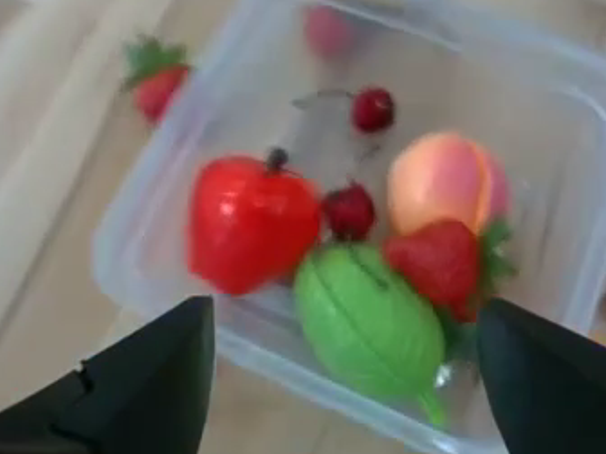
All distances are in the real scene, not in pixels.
Input: I want to know how far the spot at pixel (193, 229) is from the spot at pixel (36, 112). No need to be exact.
Output: 14 cm
Input: is the camera less than 17 cm away from the spot at pixel (287, 283)
True or false?
Output: false
Input: Figure out whether the spot at pixel (329, 60) or the spot at pixel (193, 229) is nearer the camera.
Output: Looks like the spot at pixel (193, 229).
